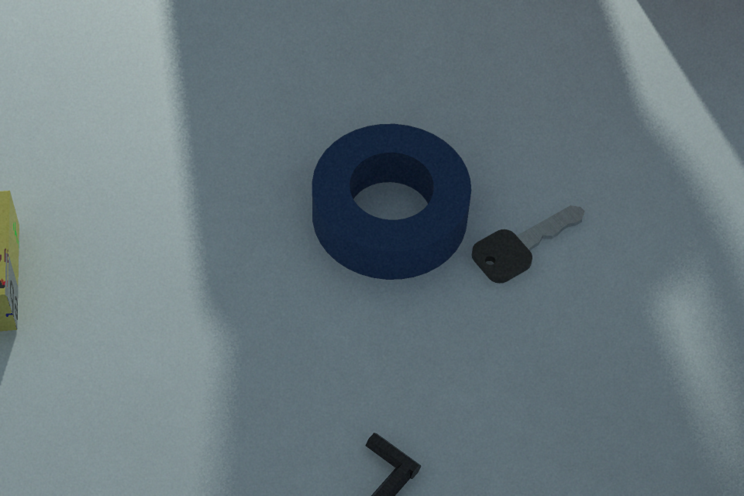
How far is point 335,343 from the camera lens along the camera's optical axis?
569mm

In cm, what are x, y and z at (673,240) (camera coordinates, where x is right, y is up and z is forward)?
(11.7, 0.3, 60.0)

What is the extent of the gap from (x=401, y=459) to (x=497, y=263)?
9.2 centimetres

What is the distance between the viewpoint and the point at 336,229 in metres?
0.57

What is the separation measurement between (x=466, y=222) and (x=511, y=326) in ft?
0.15

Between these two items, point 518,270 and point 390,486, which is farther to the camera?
point 518,270

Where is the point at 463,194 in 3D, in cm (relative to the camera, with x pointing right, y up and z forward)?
(3.4, 2.0, 58.6)

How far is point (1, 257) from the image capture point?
1.830 ft

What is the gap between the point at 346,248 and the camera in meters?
0.58

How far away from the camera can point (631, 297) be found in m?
0.58

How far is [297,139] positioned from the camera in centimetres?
62.3

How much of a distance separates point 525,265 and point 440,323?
41 mm

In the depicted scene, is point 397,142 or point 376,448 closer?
point 376,448

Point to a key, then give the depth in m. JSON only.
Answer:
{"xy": [518, 247], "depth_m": 0.592}

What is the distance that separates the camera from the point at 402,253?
1.875 ft

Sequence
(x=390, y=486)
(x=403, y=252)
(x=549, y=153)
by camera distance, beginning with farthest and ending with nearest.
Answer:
(x=549, y=153), (x=403, y=252), (x=390, y=486)

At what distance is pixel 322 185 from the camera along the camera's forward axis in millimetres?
586

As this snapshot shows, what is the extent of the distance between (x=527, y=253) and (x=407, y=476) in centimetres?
10.6
